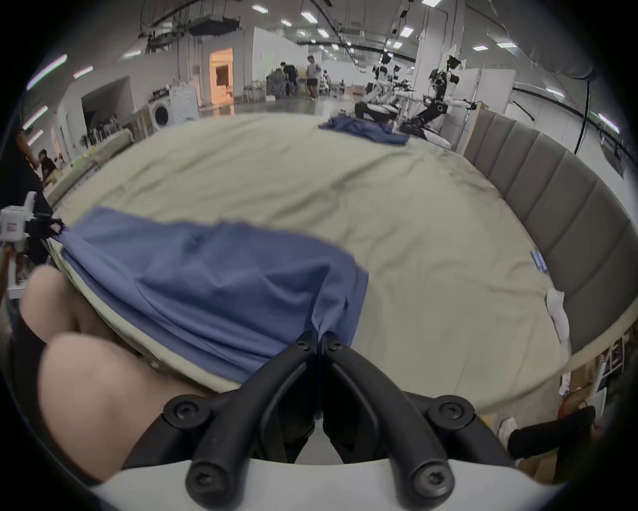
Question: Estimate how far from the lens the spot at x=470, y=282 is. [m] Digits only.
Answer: 0.225

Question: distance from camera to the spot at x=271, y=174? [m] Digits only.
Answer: 0.350

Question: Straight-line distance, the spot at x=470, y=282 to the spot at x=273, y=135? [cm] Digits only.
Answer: 65.8

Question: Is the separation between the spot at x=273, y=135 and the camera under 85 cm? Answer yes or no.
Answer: yes

